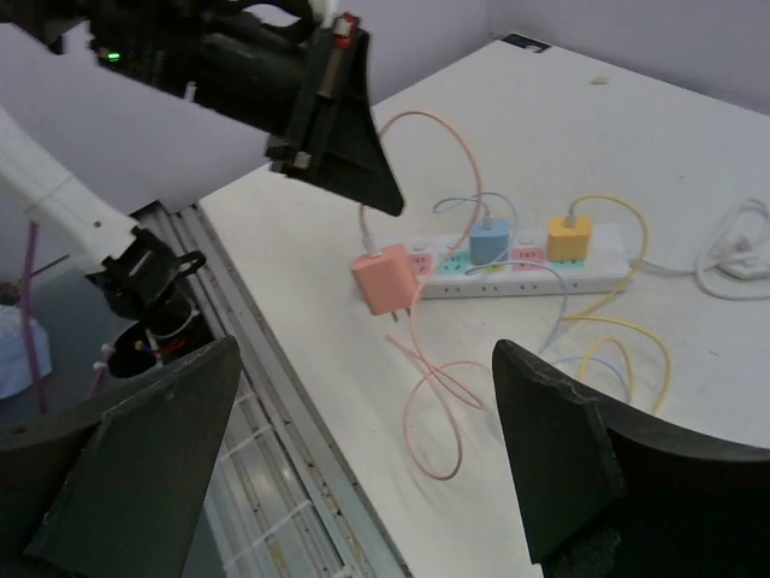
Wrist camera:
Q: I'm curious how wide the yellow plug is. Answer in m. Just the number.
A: 0.040
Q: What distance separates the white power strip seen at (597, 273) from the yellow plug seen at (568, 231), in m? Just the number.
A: 0.056
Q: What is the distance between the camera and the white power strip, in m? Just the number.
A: 0.491
